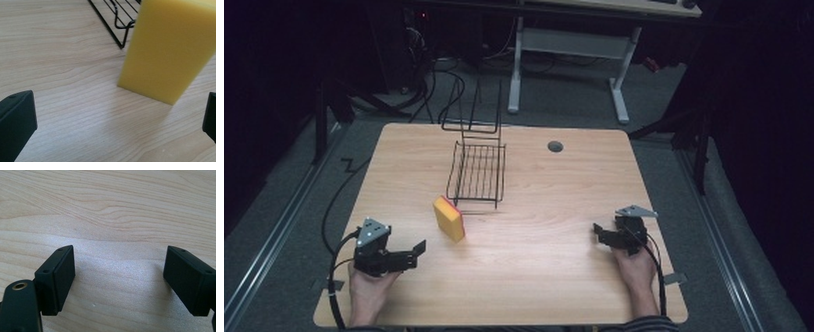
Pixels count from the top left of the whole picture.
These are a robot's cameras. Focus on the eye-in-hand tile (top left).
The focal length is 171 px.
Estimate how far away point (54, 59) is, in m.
0.215
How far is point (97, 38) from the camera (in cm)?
25.3
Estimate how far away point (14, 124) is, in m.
0.071
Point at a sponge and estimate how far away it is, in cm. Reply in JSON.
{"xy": [177, 45], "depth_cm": 14.2}
